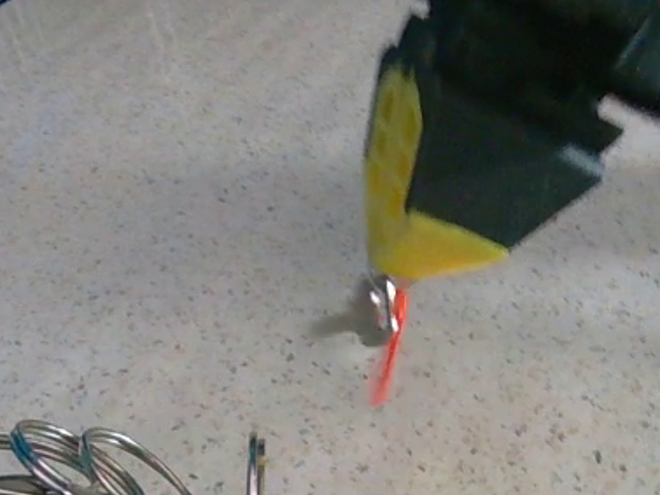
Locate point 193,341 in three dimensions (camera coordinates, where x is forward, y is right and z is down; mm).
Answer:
(320, -65, 45)

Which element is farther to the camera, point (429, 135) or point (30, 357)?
point (30, 357)

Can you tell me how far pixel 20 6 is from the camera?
25.88 inches

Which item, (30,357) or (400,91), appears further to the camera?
(30,357)

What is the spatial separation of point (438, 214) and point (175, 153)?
0.281 meters

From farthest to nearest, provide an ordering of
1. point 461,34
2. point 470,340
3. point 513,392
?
1. point 470,340
2. point 513,392
3. point 461,34

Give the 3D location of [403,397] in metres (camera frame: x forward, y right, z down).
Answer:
(0.291, 0.031, 0.064)

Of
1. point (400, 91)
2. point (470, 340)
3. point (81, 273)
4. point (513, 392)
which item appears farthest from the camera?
point (81, 273)

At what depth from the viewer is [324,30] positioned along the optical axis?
55.8cm

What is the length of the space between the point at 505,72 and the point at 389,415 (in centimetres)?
15.2

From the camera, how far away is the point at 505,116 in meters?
0.189

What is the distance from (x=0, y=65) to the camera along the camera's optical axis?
561 mm

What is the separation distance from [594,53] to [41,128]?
0.408 m

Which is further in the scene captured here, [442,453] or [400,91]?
[442,453]

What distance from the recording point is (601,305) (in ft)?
1.070

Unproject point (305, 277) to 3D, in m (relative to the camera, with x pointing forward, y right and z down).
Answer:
(0.350, -0.013, 0.016)

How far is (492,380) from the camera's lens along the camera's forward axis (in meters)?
0.296

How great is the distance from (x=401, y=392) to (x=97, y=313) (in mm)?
158

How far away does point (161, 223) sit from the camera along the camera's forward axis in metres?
0.388

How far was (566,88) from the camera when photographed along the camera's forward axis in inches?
7.60

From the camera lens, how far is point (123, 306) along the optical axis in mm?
339

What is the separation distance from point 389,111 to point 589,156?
0.193ft

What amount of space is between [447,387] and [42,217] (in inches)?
10.20
